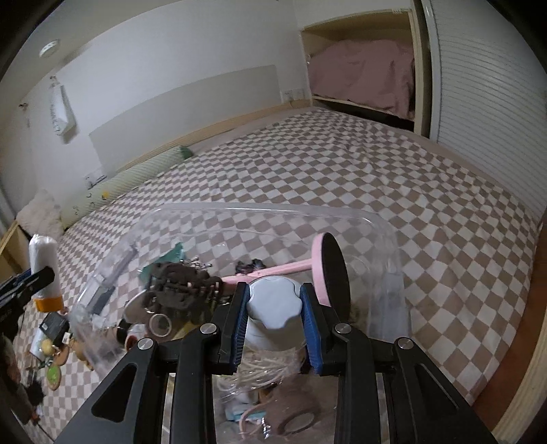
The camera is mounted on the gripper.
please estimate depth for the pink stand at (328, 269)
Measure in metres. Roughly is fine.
0.18 m
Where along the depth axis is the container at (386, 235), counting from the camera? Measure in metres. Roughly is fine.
0.18 m
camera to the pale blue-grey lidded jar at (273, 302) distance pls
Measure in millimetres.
103 mm
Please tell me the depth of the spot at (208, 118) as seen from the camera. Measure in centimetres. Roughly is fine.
105 cm
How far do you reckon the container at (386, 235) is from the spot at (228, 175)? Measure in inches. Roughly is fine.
27 in
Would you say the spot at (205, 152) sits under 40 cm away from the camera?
no
